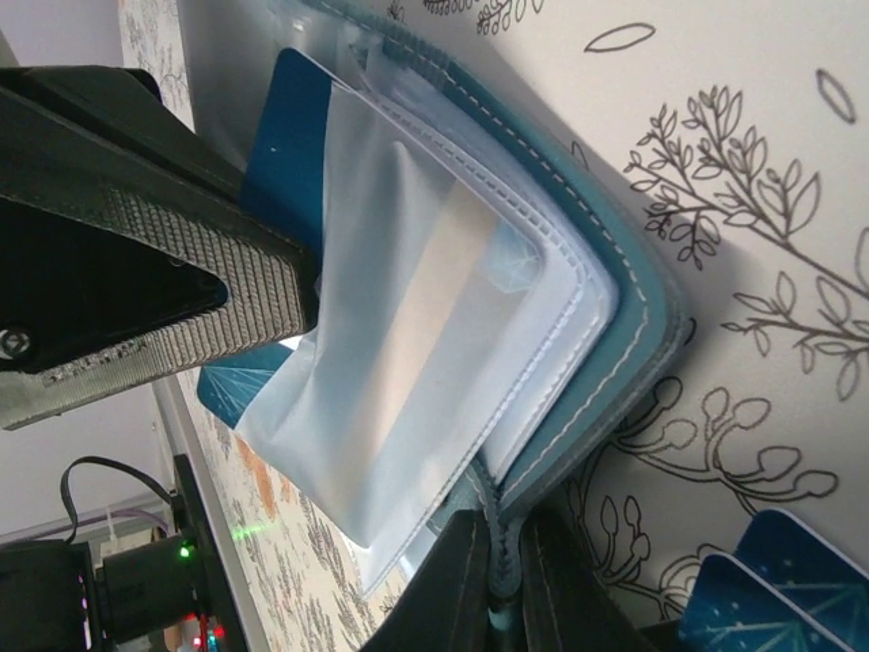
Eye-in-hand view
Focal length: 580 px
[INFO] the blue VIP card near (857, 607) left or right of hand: Right.
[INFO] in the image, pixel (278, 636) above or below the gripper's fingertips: Below.
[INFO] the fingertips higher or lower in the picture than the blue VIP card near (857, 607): Higher.
